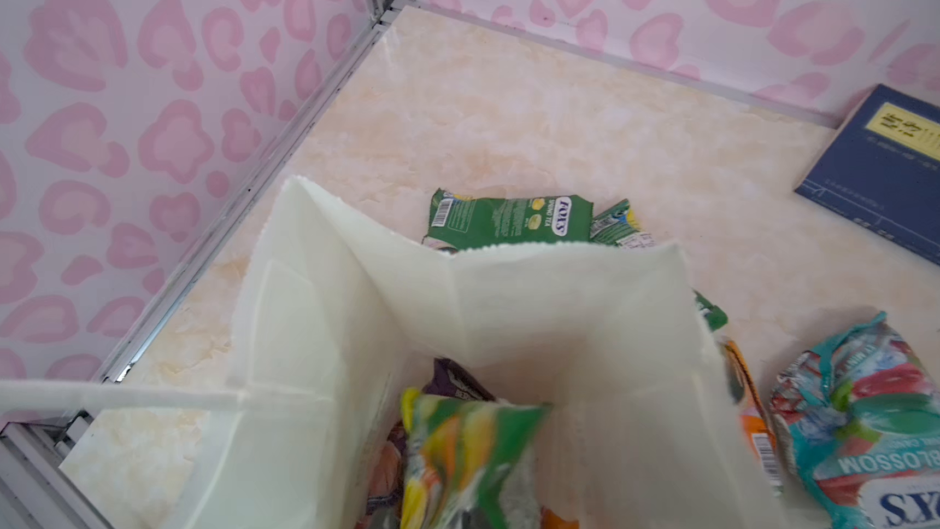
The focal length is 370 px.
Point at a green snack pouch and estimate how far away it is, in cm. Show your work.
Pixel: (467, 221)
Opposite edges: (429, 219), (588, 226)
Apparent size = sqrt((588 - 429)**2 + (226 - 219)**2) = 159 px
True size ~ 16.1 cm
Depth = focal length * true size / apparent size = 370 * 16.1 / 159 = 37.5 cm
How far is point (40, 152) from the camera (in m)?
0.344
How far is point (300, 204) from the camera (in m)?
0.121
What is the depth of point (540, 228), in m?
0.354
